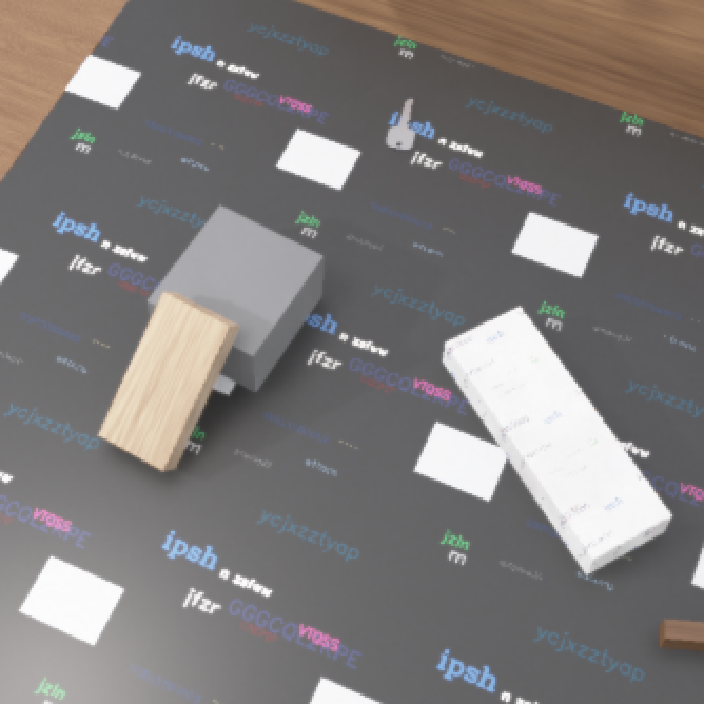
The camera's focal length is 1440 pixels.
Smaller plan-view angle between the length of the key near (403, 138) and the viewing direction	11°
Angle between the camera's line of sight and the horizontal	61°
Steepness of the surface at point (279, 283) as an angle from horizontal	0°
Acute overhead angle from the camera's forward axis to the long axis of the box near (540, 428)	32°
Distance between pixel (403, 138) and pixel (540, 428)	10.0 inches
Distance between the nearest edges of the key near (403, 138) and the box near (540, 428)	6.2 inches
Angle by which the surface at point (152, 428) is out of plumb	56°
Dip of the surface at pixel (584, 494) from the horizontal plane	0°
